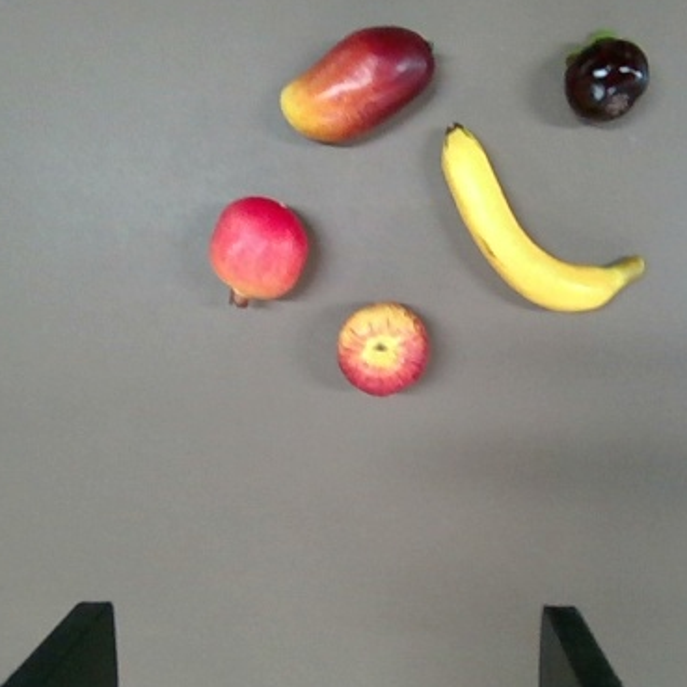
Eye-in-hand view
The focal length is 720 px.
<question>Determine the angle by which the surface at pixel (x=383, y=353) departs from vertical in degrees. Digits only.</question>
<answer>84</answer>
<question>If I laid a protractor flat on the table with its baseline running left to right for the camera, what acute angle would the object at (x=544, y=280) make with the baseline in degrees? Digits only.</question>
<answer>34</answer>
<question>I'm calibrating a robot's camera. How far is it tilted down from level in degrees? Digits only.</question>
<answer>81</answer>
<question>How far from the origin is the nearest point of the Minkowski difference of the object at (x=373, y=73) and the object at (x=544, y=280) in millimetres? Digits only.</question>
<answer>35</answer>
